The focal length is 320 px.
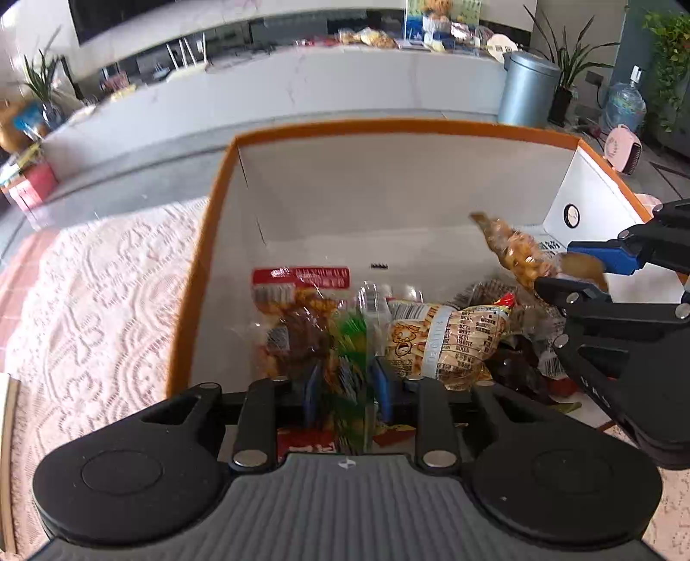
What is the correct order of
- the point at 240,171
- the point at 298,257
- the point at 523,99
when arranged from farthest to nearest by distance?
the point at 523,99
the point at 298,257
the point at 240,171

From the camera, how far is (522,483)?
1.88 inches

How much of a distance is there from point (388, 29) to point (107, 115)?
4.855 feet

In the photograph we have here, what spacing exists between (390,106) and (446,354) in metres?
1.484

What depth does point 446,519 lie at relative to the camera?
0.045m

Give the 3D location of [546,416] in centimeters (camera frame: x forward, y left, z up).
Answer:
(6.7, -5.2, -3.3)

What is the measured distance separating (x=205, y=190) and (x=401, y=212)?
0.996 metres

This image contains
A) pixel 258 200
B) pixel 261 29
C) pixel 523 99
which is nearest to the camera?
pixel 258 200

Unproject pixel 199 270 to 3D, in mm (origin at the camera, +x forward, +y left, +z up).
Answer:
(134, 66, 8)

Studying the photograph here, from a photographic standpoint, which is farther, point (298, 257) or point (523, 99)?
point (523, 99)

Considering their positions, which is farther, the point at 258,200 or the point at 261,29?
the point at 261,29

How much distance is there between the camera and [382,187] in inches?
9.66

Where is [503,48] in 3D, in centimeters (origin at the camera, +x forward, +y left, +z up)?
(107.5, -74.0, 113.9)

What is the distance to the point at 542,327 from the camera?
7.77 inches

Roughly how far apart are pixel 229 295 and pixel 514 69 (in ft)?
5.029

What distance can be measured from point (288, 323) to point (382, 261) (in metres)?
0.111

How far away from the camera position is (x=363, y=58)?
112.3 cm

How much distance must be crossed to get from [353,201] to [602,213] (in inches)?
8.60

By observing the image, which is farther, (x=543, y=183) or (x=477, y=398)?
(x=543, y=183)

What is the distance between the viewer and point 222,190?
17.1 cm

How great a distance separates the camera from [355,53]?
1103 millimetres

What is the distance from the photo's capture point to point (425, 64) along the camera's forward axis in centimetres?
114.9

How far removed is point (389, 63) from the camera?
3.763 feet
